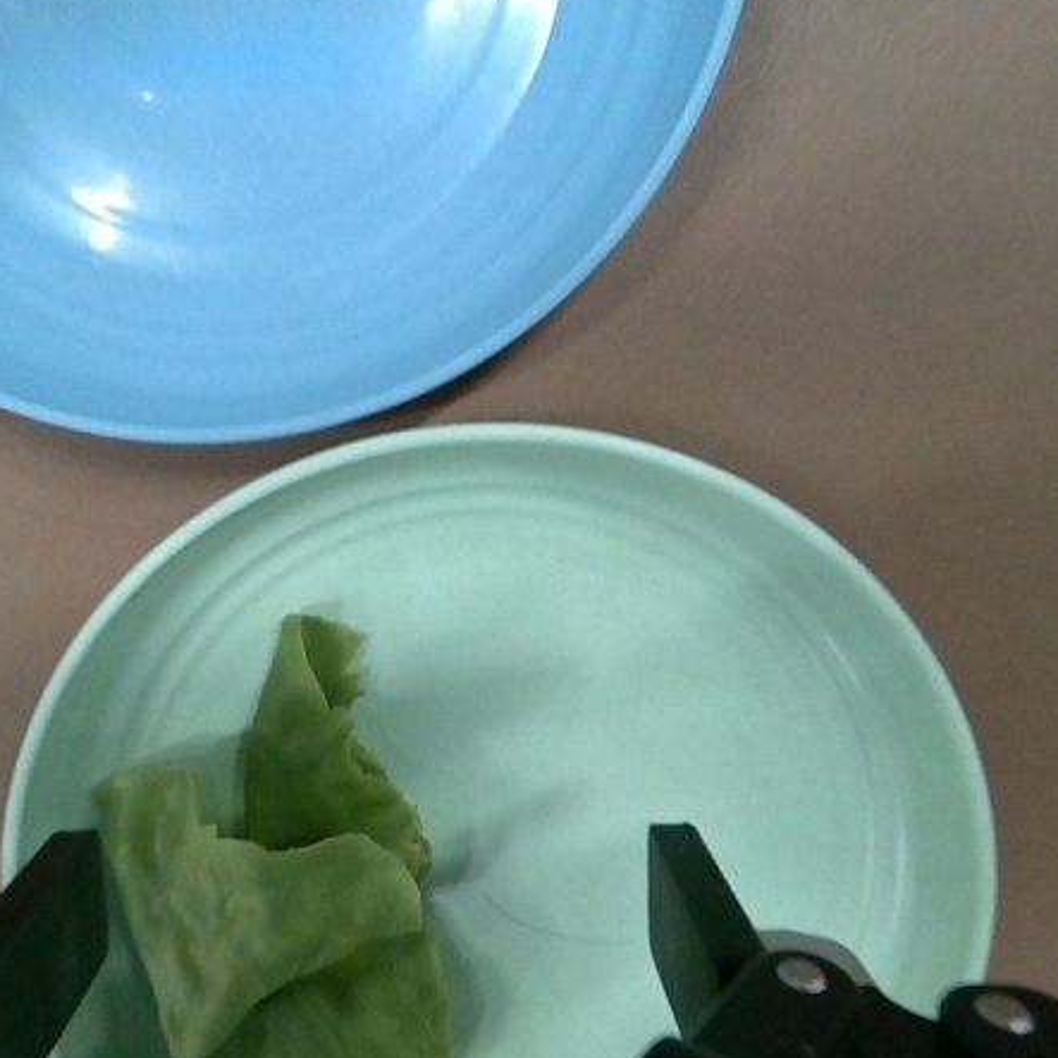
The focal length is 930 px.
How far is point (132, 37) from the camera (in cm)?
17.6
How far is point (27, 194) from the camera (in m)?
0.179
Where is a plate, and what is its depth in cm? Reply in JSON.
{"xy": [617, 643], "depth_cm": 19.2}
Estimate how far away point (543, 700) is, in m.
0.196
